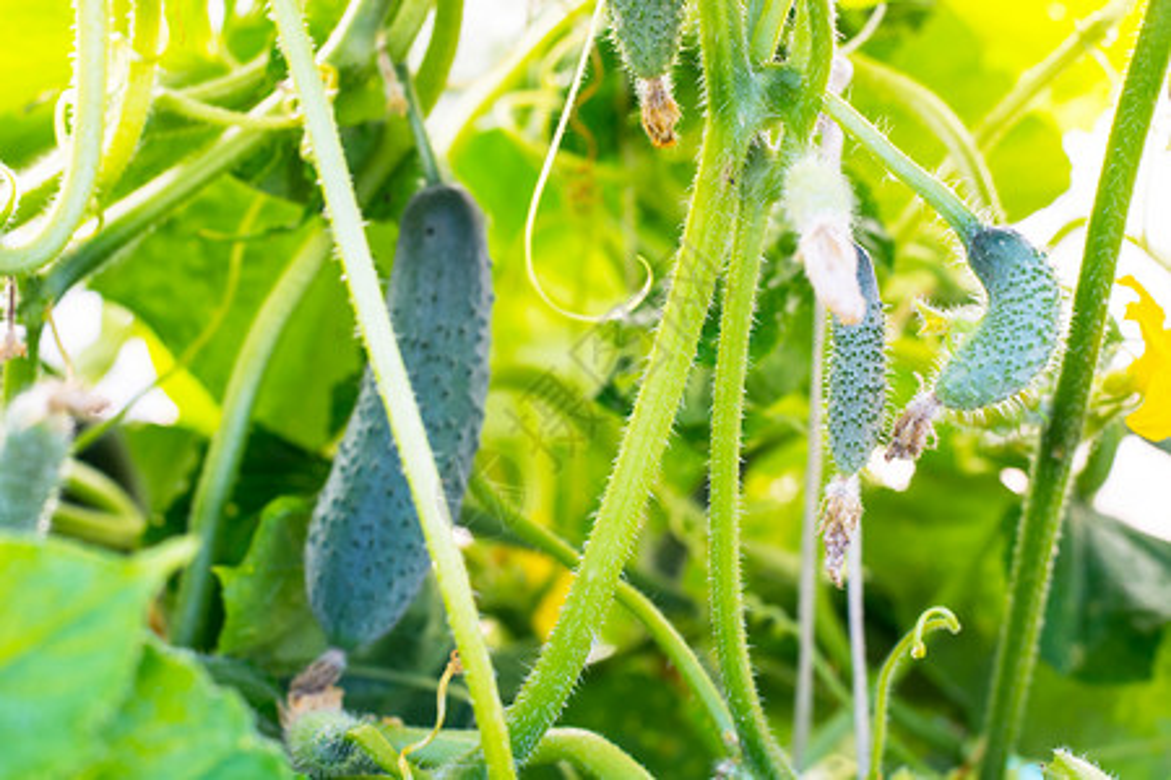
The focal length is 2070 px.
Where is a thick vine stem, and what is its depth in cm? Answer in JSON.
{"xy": [636, 448], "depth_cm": 37.4}
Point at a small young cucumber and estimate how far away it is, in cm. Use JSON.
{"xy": [451, 414], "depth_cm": 45.0}
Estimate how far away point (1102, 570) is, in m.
0.59
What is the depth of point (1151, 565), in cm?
59.9
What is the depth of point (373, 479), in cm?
44.6
